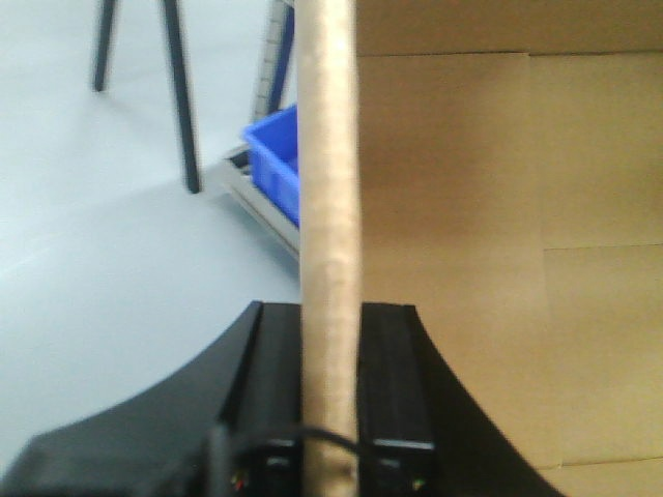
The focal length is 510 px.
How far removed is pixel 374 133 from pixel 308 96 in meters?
0.216

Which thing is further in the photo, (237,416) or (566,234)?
(566,234)

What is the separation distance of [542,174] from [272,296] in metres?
0.826

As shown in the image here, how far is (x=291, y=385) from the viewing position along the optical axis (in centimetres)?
9.0

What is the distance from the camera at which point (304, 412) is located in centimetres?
9.0

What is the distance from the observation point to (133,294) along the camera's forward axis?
3.378ft

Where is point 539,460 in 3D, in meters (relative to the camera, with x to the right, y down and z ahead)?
(0.125, 0.134, 0.294)

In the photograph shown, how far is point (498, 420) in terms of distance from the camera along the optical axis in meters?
0.291

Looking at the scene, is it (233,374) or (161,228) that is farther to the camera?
(161,228)

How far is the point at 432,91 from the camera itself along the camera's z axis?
309 mm

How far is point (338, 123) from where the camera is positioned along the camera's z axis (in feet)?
0.323

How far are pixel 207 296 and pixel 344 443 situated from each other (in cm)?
99.3

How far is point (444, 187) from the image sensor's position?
1.019 ft

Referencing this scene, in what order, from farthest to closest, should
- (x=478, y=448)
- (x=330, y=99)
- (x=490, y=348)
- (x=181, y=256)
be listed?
(x=181, y=256)
(x=490, y=348)
(x=330, y=99)
(x=478, y=448)

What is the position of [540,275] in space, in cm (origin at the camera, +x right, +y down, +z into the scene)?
(13.6, 3.1, 31.7)

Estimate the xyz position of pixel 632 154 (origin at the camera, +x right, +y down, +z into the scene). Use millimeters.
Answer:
(200, -45, 329)

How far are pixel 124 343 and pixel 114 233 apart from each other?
22.1cm

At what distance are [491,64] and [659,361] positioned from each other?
0.201m

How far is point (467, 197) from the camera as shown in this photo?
31.3cm

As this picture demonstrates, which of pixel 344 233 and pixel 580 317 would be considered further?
pixel 580 317

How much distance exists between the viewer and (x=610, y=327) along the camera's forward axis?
318mm

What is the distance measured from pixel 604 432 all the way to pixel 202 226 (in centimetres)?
89.2

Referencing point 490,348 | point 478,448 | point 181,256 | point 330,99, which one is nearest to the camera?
point 478,448
